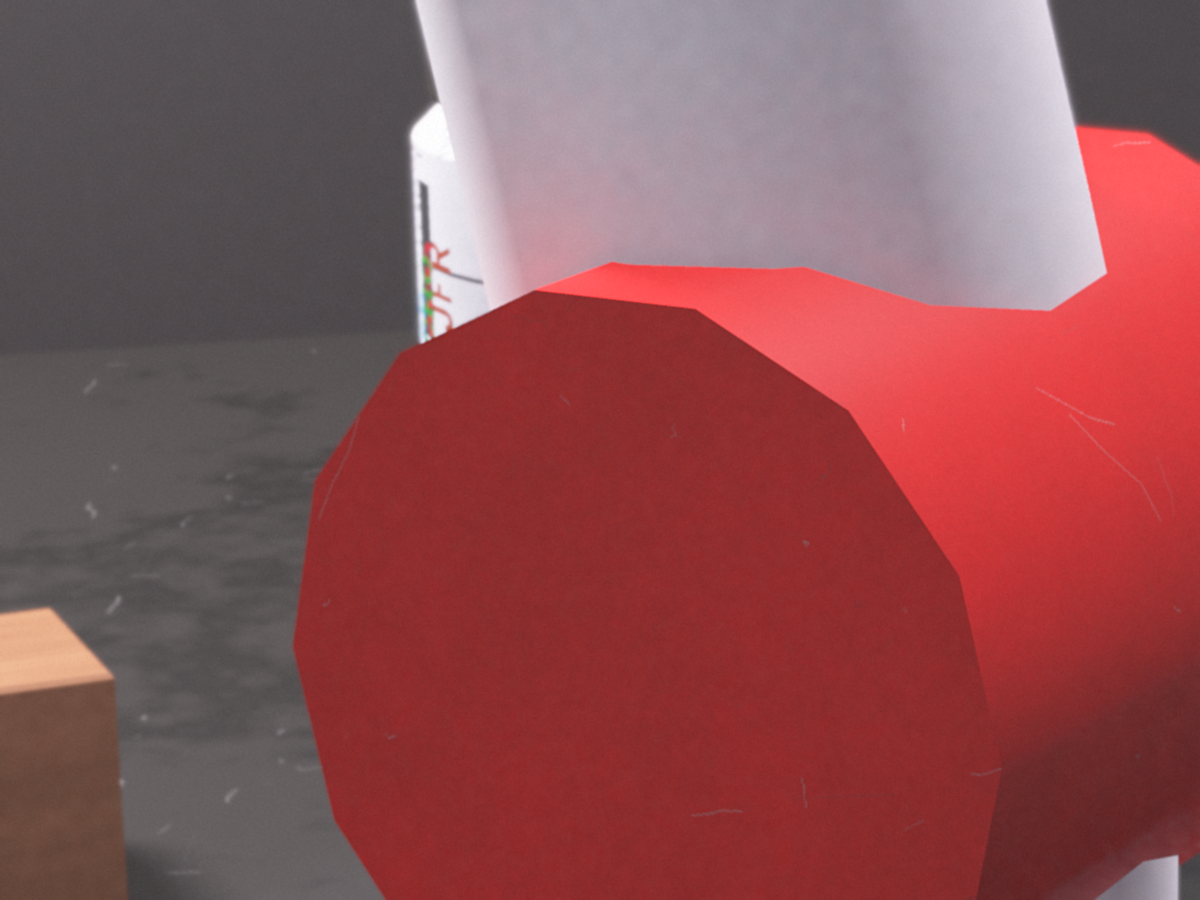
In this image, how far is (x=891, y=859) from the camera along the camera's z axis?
48.1cm

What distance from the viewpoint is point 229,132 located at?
126.3cm

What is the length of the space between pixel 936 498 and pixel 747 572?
2.2 cm

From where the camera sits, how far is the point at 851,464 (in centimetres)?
47.3

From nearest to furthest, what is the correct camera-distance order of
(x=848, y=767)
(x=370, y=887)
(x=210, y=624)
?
(x=848, y=767)
(x=370, y=887)
(x=210, y=624)

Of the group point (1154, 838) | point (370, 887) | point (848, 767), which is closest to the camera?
point (848, 767)

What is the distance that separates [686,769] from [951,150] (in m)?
0.068

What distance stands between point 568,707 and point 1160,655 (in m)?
0.060

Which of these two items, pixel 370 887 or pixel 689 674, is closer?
pixel 689 674

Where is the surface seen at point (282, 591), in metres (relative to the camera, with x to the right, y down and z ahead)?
(-0.060, 0.027, 0.943)

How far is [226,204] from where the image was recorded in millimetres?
1267

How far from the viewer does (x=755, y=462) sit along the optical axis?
47.9cm

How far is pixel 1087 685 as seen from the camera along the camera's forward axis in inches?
19.11

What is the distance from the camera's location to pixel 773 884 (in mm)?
490

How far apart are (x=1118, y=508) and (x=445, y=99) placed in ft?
0.275

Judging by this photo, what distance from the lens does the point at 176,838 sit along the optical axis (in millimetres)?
810

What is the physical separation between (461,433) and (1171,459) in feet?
0.237

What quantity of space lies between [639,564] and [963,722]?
1.51 inches

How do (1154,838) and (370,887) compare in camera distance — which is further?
(370,887)

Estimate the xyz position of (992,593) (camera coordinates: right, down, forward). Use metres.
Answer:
(0.038, 0.014, 0.473)

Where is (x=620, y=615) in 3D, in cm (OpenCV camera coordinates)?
(0.2, 1.6, 49.3)

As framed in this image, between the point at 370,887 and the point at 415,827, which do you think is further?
the point at 370,887

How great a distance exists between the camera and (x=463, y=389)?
49.8 cm
